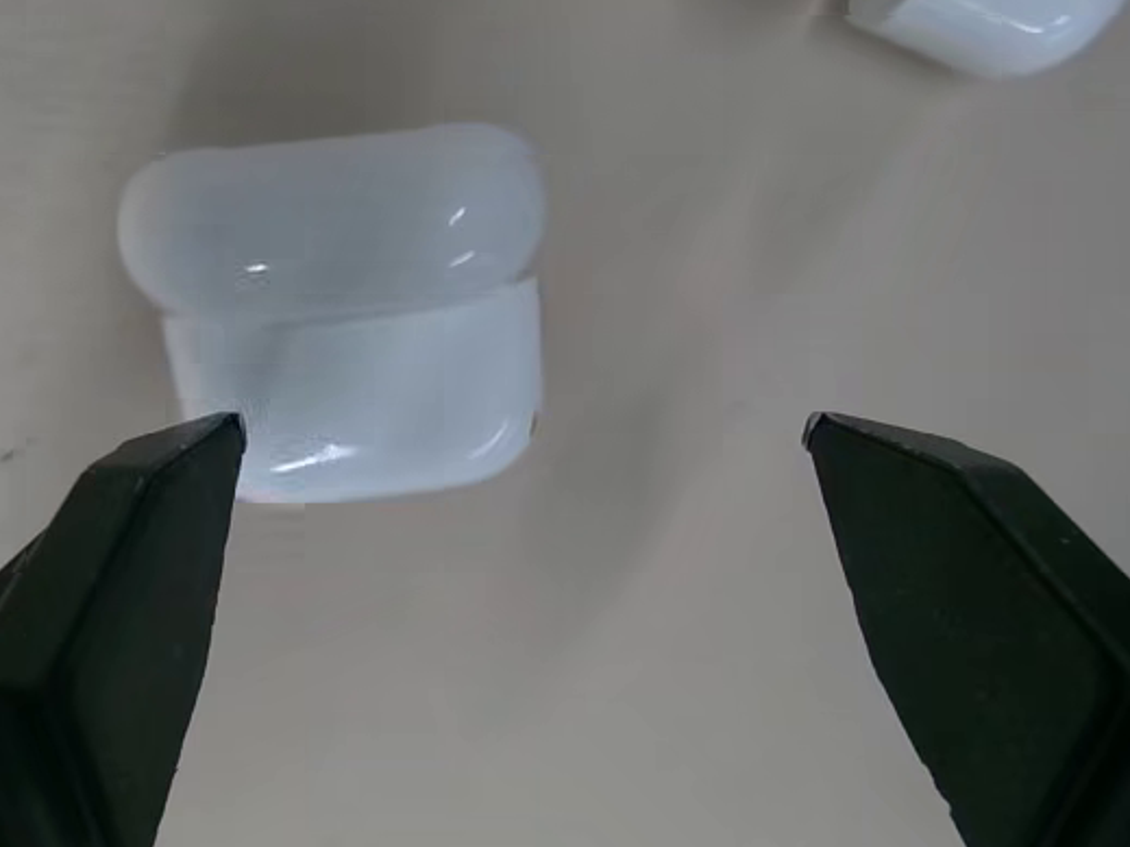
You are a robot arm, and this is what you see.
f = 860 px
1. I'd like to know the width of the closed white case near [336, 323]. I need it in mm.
46 mm.
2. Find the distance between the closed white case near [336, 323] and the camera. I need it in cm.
10.0 cm.
